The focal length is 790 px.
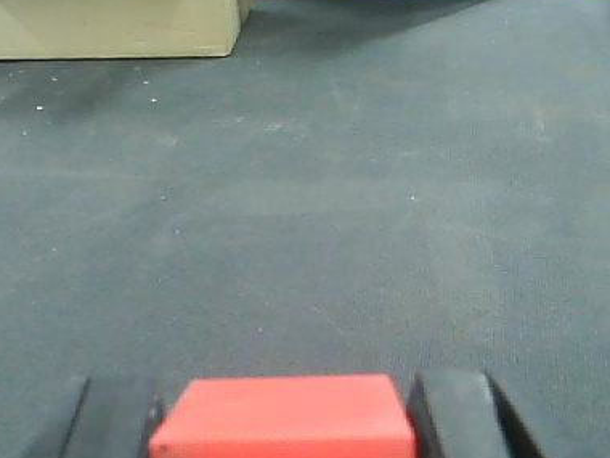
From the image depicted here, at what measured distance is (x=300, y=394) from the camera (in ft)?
0.358

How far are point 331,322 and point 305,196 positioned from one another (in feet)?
0.637

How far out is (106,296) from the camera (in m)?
0.611

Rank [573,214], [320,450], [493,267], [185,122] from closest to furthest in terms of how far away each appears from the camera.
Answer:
[320,450]
[493,267]
[573,214]
[185,122]

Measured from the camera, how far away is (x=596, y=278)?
593 mm

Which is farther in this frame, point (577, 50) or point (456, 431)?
point (577, 50)

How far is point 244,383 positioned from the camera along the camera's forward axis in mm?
113

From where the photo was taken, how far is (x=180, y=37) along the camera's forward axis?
3.574ft

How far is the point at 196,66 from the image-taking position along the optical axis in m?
1.065

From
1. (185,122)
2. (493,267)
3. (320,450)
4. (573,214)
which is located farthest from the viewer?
(185,122)

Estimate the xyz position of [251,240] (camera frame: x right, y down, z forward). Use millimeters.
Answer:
(-45, 9, 670)

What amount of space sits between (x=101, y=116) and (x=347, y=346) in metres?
0.526

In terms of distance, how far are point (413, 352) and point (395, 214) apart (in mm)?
187

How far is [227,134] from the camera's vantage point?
2.850 ft

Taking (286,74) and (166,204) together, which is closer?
(166,204)

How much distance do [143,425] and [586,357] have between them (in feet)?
1.546

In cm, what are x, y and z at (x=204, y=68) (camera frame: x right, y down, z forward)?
(-13.5, -21.6, 105.7)

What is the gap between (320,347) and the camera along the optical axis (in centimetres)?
54.1

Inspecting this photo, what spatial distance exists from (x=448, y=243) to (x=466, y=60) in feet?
1.459

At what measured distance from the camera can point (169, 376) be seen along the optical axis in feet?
1.721

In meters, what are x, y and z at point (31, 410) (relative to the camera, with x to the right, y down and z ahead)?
(-0.174, 0.116, 0.504)

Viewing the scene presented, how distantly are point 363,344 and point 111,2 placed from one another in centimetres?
72.5

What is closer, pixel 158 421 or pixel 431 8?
pixel 158 421
